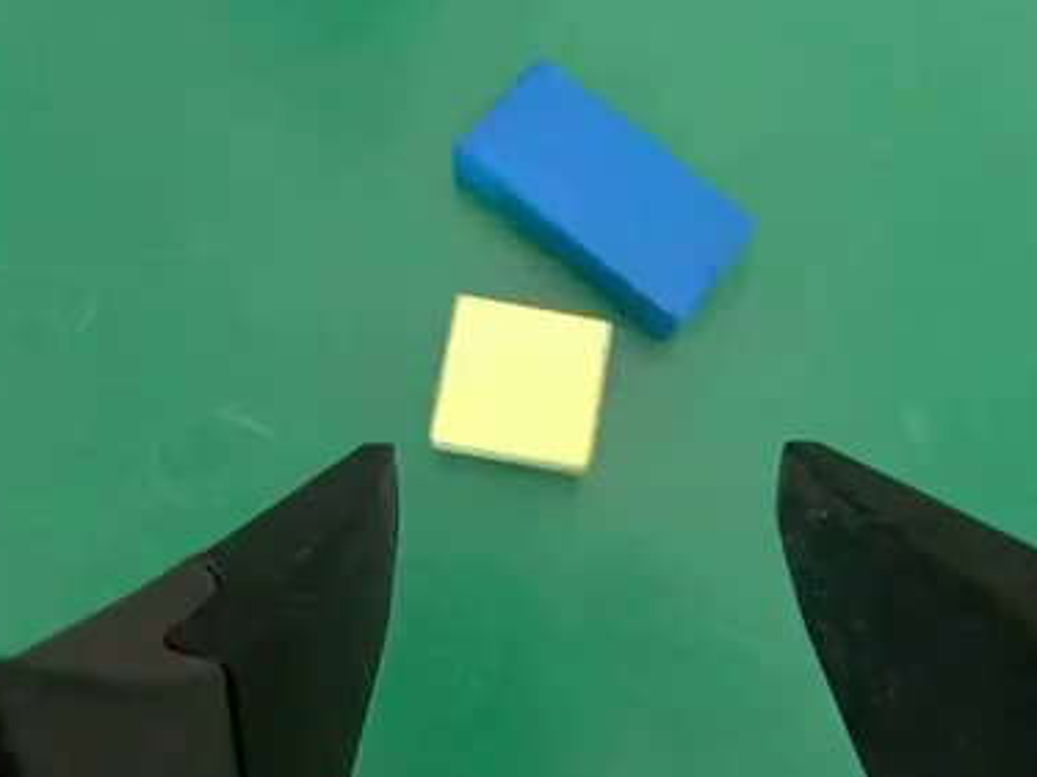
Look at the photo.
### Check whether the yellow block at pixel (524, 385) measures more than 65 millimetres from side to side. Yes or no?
No.

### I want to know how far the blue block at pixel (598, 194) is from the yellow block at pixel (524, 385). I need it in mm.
About 43 millimetres, straight-line.

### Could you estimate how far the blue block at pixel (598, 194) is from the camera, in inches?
Roughly 7.3 inches from the viewpoint.

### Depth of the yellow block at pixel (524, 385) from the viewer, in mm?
172 millimetres from the camera.

